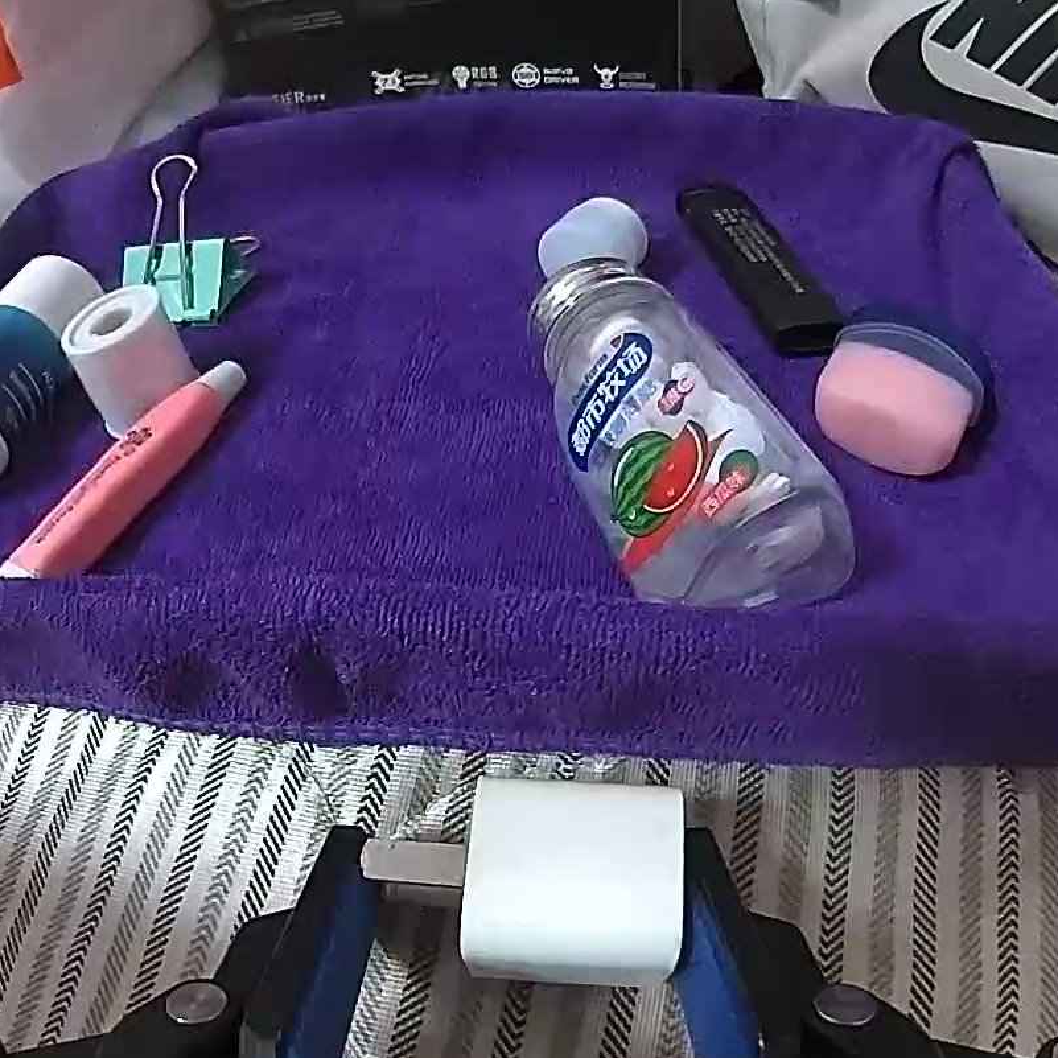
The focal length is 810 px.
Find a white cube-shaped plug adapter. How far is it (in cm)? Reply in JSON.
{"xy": [573, 867], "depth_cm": 9.9}
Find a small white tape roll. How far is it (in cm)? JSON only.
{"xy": [126, 354], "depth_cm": 17.1}
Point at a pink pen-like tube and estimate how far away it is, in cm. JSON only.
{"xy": [126, 480], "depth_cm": 16.7}
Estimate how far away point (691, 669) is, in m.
0.106
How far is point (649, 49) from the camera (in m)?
0.268
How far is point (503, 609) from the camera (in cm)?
10.9
